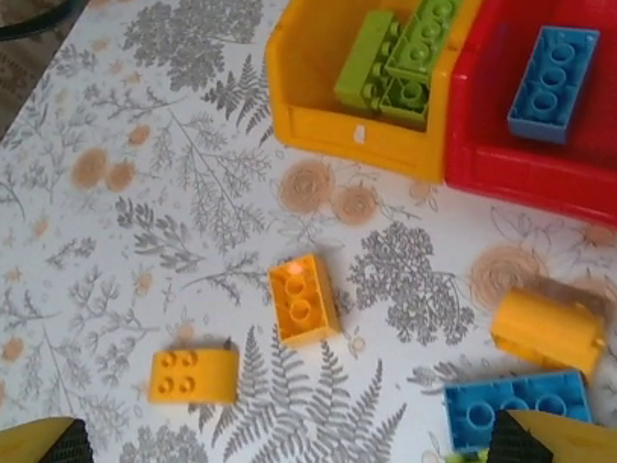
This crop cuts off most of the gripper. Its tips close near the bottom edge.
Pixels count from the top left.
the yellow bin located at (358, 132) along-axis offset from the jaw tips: 0.27 m
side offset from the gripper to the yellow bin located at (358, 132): right by 0.05 m
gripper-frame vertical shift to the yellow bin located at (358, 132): down by 0.03 m
